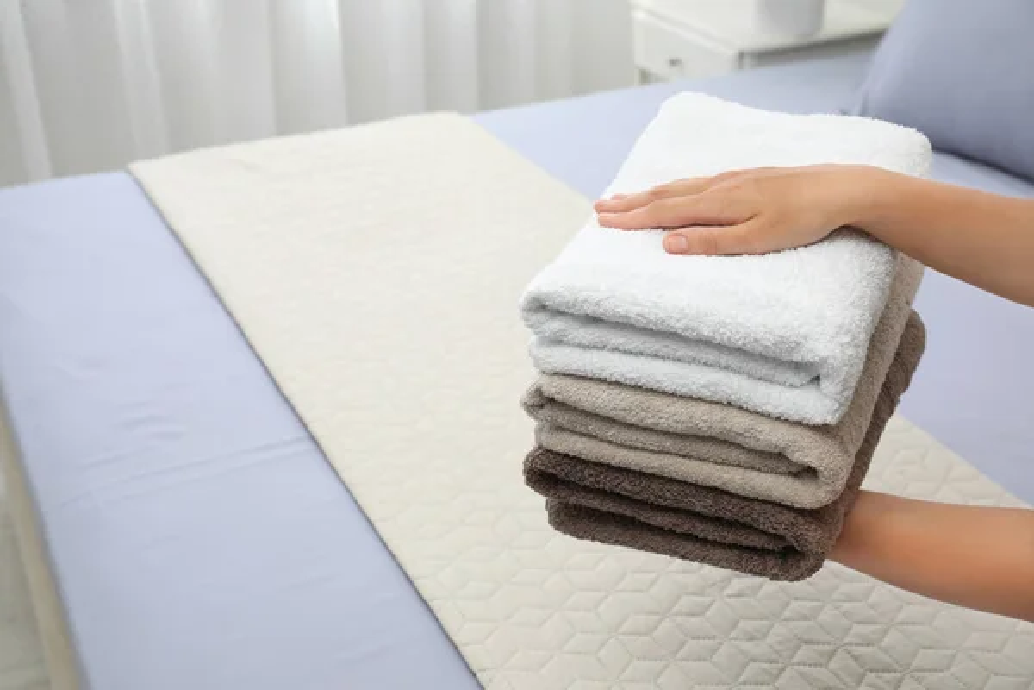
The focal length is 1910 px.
Prompt: Would you say the stack of folded towel at (722,357) sits under 2.6 m away from the camera?
[A] Yes
[B] No
Response: A

Prompt: Say the depth of the surface at (605,280).
[A] 2.28 m
[B] 1.32 m
Response: B

Prompt: From this vantage point, how far off is the folded white towel at (726,301)?
[A] 1.92 m
[B] 1.29 m
Response: B

Prompt: Is the surface at (290,420) nearer the camera than the dark brown towel at (707,506) is?
[A] Yes
[B] No
Response: B

Prompt: Give me the range from the camera to the surface at (259,511).
[A] 3.29 m
[B] 1.63 m
[C] 0.81 m
Response: B

Prompt: Camera-to-brown towel at (721,428) range?
[A] 4.62 m
[B] 1.28 m
[C] 8.77 m
[D] 2.43 m
Response: B

Prompt: At what distance from the camera does the surface at (509,578) appear?
[A] 1.56 m
[B] 0.73 m
[C] 0.34 m
Response: A

